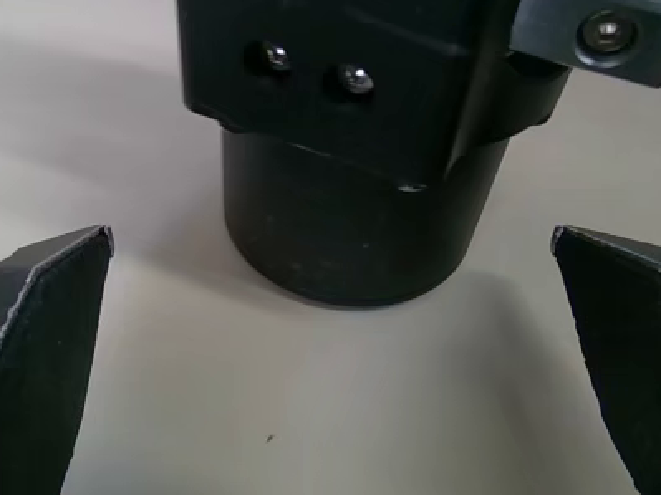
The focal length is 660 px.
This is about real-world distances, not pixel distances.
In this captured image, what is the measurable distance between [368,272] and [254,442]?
31 millimetres

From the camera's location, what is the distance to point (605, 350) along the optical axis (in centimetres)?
8.8

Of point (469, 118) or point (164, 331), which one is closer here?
point (469, 118)

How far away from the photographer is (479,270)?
0.389 ft

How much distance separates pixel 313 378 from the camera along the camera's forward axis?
0.102 metres

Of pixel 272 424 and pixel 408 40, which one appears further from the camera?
pixel 272 424

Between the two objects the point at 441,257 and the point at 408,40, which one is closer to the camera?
the point at 408,40

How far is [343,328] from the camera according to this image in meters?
0.109

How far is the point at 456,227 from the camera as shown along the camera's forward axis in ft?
0.342

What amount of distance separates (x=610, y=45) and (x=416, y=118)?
0.070 ft

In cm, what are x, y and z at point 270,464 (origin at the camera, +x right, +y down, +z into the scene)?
(-0.8, 3.0, 9.3)

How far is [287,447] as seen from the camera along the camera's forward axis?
9.5 centimetres

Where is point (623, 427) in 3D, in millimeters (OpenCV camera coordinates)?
(36, 22, 84)

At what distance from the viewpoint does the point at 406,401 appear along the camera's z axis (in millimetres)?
101

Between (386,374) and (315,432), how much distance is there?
15 mm

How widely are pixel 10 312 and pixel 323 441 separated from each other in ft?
0.160

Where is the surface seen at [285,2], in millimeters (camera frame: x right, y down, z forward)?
(-5, -25, 65)

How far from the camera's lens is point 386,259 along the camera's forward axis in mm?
102

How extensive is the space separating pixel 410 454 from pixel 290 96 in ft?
0.178

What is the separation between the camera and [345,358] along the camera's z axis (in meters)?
0.105
